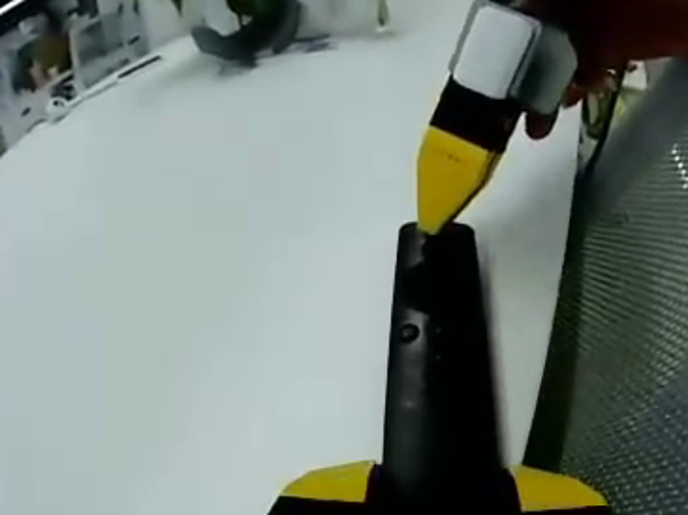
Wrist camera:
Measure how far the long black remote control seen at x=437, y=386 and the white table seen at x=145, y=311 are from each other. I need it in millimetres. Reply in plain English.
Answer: Between the long black remote control seen at x=437, y=386 and the white table seen at x=145, y=311, the distance is 170 millimetres.
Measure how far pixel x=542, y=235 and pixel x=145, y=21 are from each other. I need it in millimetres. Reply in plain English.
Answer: Between pixel x=542, y=235 and pixel x=145, y=21, the distance is 1966 millimetres.
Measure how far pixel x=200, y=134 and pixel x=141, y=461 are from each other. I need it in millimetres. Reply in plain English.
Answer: Between pixel x=200, y=134 and pixel x=141, y=461, the distance is 311 millimetres.
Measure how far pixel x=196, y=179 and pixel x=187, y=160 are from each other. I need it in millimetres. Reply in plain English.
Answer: Between pixel x=196, y=179 and pixel x=187, y=160, the distance is 44 millimetres.
